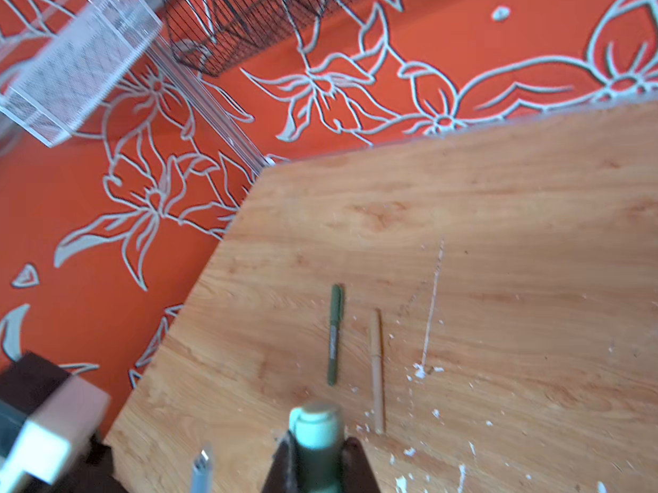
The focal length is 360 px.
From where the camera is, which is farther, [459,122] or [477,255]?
[459,122]

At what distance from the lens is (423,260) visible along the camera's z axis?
482mm

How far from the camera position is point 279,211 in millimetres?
758

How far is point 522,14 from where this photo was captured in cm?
44.8

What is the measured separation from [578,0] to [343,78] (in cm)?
34.0

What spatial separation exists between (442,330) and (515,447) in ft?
0.419

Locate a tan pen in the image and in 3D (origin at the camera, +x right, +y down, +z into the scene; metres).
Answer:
(378,370), at (0.057, 0.137, 0.418)

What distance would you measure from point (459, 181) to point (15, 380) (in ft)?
1.685

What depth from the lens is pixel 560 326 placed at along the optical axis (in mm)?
348

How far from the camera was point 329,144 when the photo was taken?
2.573 ft

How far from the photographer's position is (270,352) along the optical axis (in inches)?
21.41

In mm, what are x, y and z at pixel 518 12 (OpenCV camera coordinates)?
(231, -268, 449)

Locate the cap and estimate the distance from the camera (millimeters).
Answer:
[316, 429], 85 millimeters

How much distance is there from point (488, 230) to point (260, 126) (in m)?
0.587

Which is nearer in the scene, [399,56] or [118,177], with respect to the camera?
[399,56]

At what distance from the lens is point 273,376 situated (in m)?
0.515

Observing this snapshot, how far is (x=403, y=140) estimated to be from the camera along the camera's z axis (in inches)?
26.67

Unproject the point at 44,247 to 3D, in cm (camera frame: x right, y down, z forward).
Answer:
(-51.0, 0.3, 62.4)

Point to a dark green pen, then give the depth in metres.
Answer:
(335, 336), 0.481 metres
